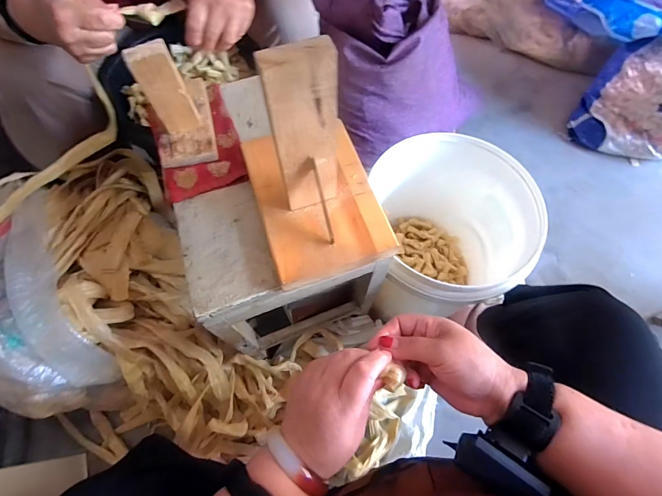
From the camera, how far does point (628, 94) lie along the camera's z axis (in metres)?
0.964

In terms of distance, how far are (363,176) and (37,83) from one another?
0.607 meters

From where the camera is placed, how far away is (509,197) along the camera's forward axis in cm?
64.6

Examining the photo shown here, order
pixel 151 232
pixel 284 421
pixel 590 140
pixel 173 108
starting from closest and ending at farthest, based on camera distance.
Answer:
pixel 284 421 → pixel 173 108 → pixel 151 232 → pixel 590 140

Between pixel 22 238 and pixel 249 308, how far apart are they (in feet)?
1.335

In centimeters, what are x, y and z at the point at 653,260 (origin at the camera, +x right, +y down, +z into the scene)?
(88.2, 3.5, 97.0)

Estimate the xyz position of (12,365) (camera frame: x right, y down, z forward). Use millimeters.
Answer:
(-421, 156, 469)

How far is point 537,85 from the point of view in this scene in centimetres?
124.3

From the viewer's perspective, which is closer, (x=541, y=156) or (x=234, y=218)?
(x=234, y=218)

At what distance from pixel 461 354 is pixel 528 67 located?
1266 millimetres

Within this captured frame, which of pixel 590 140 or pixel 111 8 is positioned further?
pixel 590 140

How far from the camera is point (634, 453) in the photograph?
0.264 meters

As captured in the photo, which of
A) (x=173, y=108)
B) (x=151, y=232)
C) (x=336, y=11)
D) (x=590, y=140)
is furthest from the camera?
(x=590, y=140)

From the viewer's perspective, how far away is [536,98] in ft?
4.131

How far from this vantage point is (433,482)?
0.347 m

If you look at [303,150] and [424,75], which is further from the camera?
[424,75]

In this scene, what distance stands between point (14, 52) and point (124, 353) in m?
0.528

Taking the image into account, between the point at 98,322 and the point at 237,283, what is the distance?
0.235m

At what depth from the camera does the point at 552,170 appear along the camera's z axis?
40.38 inches

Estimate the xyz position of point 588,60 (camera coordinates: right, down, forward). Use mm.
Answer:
(841, -615, 1159)

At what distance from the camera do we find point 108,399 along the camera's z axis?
66.0 centimetres

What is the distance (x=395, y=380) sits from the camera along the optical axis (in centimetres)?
32.5

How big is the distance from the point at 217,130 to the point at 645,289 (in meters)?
1.117
